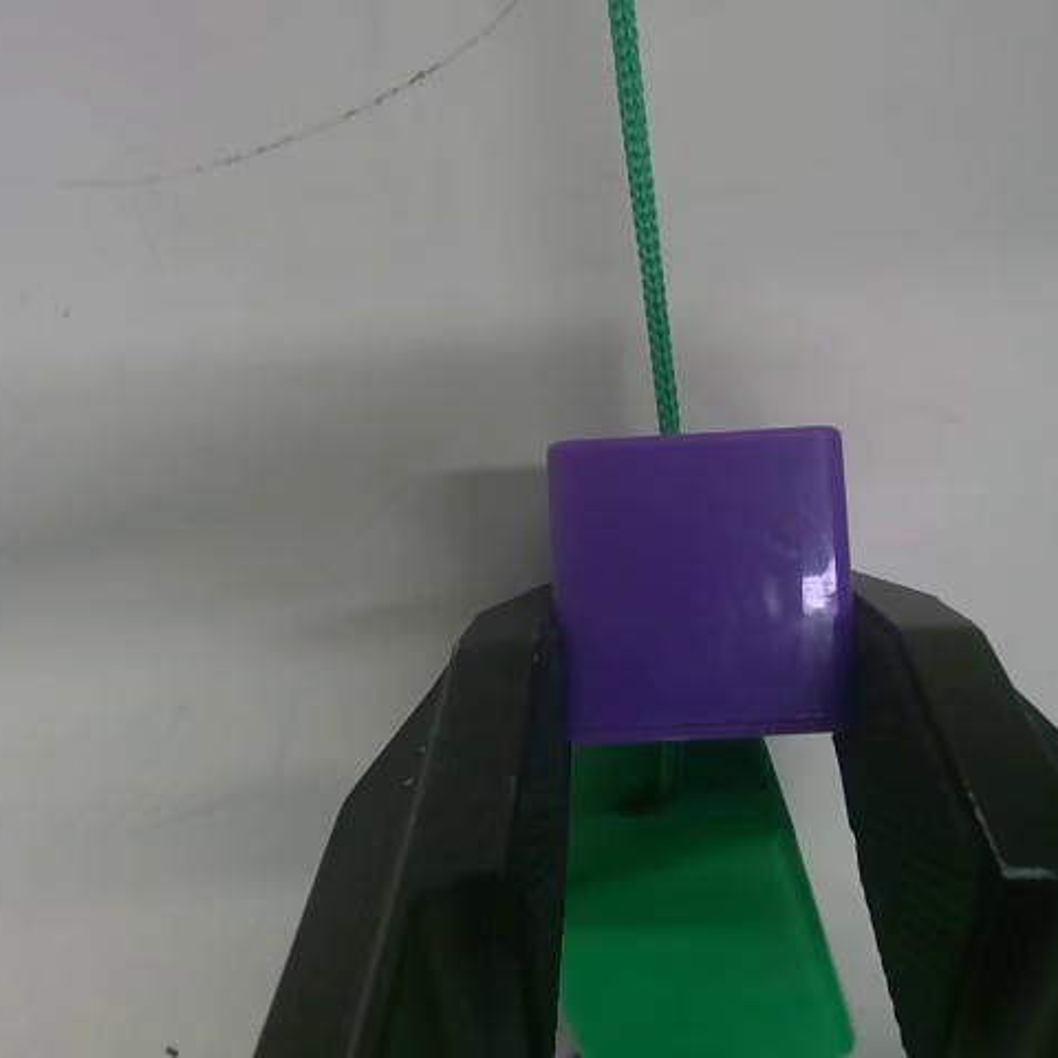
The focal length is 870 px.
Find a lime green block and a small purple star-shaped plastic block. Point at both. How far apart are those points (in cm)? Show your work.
Lime green block: pixel (695, 937), depth ~ 9.2 cm
Small purple star-shaped plastic block: pixel (699, 545), depth ~ 8.4 cm
Difference in the image plane ~ 4.2 cm
Depth difference = 9.2 - 8.4 = 0.8 cm
Total distance = sqrt(difference in the image plane**2 + depth difference**2) = sqrt(4.2**2 + 0.8**2) = 4.3 cm
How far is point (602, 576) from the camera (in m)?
0.085
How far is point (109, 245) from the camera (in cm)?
10.7
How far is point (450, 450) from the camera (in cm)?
11.1
